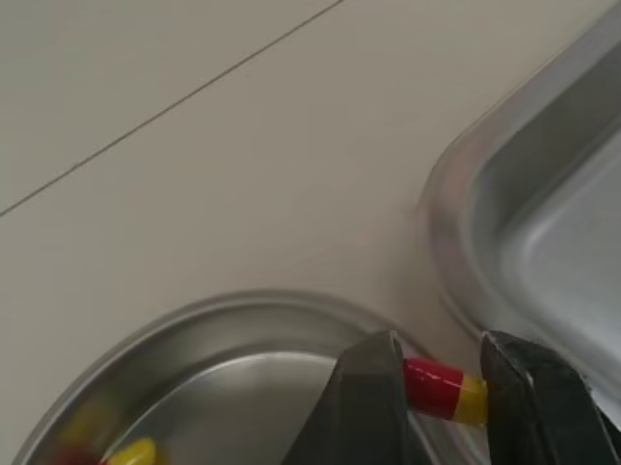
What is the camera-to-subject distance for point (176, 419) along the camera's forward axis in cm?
17.3

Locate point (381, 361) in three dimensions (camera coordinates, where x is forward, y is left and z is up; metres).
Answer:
(0.080, -0.009, -0.016)

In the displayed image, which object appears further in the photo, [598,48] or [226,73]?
[226,73]

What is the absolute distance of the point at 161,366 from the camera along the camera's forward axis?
0.180m

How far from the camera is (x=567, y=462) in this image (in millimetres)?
60

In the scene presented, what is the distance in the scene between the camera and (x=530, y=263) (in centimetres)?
18.4

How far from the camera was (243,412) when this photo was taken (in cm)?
17.0

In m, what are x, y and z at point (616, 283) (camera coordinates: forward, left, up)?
(0.175, -0.087, -0.014)

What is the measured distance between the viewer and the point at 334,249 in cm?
19.8

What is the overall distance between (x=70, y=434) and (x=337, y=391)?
115 mm

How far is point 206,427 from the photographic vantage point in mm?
170

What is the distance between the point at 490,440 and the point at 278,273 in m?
0.119

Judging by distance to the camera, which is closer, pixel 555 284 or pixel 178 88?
pixel 555 284

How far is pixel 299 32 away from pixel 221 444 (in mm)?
176

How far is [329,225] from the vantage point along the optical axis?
205 millimetres

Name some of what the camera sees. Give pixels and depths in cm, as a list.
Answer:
- red-yellow capsule (444, 389): 8.9 cm

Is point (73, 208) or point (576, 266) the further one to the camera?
point (73, 208)

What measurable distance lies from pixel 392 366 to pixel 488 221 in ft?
0.369
